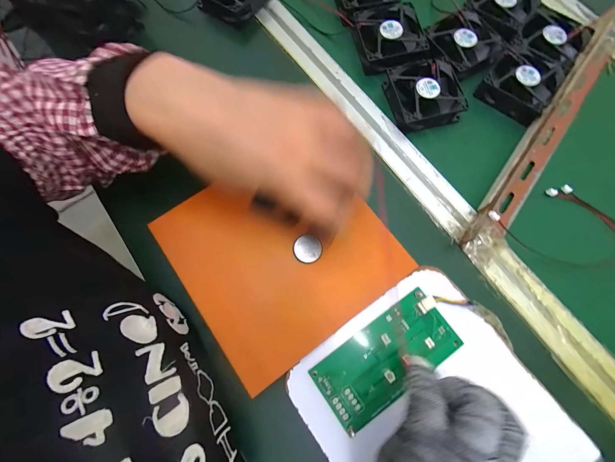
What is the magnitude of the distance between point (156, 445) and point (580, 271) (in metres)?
0.56

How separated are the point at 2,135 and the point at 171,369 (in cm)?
21.4

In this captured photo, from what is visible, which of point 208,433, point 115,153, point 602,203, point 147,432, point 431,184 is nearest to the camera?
point 147,432

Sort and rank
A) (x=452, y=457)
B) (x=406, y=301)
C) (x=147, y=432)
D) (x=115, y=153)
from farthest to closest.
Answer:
(x=406, y=301)
(x=115, y=153)
(x=147, y=432)
(x=452, y=457)

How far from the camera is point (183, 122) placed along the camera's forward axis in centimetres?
16.7

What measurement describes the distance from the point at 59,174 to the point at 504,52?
20.02 inches

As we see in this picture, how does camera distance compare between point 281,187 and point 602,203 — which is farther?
point 602,203

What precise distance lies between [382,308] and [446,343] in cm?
6.5

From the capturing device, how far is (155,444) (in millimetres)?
178

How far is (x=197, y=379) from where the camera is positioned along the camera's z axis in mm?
227

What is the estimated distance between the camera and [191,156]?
0.603ft

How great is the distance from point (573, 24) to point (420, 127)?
0.25 m

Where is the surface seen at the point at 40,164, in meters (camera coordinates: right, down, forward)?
(-0.217, -0.054, 0.224)

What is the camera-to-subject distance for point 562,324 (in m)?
0.28

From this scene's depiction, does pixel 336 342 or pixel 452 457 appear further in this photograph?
pixel 336 342

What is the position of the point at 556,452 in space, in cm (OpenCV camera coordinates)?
(21.9, 19.5, 24.2)

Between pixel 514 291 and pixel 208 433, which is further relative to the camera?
pixel 514 291

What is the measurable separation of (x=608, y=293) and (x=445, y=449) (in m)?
0.42

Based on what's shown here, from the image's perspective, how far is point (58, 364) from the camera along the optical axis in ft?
0.52

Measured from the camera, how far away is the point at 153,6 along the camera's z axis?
384 millimetres

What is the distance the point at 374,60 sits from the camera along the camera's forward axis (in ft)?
1.14

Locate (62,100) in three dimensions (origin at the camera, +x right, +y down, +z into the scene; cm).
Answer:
(-18.4, -9.8, 20.7)

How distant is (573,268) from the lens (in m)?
0.41
